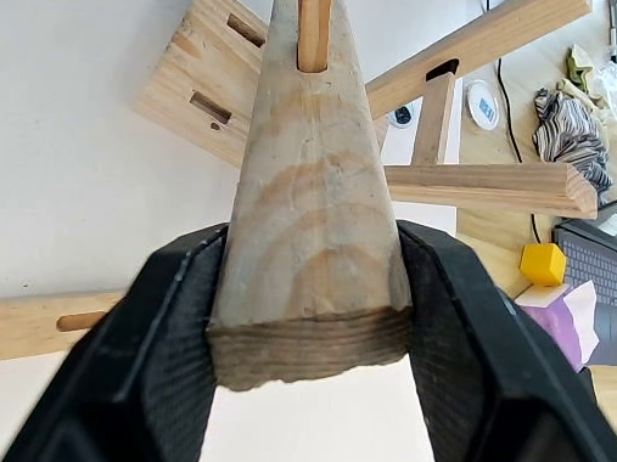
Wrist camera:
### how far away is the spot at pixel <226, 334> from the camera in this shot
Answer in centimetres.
7.3

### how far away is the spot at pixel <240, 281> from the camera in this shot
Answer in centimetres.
7.9

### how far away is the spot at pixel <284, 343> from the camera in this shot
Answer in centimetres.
7.5

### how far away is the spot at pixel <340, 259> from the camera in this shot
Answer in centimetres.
8.1

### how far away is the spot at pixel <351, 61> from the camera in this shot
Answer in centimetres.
13.1

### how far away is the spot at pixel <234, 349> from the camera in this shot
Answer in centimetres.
7.5

